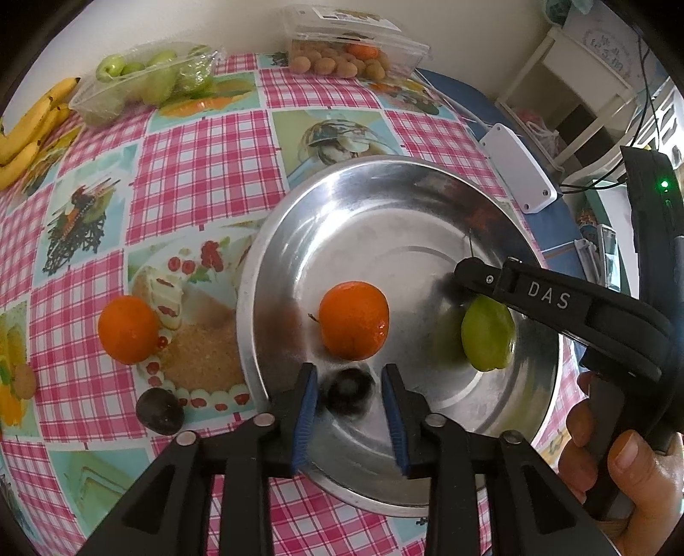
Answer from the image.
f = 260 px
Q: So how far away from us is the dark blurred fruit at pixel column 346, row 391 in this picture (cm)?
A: Depth: 14.4 cm.
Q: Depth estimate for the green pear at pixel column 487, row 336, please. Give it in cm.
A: It's 14.5 cm away.
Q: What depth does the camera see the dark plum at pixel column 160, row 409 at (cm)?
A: It's roughly 9.8 cm from the lens.
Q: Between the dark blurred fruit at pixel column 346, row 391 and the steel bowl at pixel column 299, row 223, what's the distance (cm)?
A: ~9.9 cm
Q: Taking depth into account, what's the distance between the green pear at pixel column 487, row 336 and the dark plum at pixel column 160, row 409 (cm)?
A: It's about 18.7 cm.
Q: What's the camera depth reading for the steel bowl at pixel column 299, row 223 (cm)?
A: I'd estimate 14.3 cm.
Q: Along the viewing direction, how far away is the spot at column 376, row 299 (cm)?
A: It's 12.7 cm away.
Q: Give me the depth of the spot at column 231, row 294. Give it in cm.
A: Estimated at 14.5 cm.
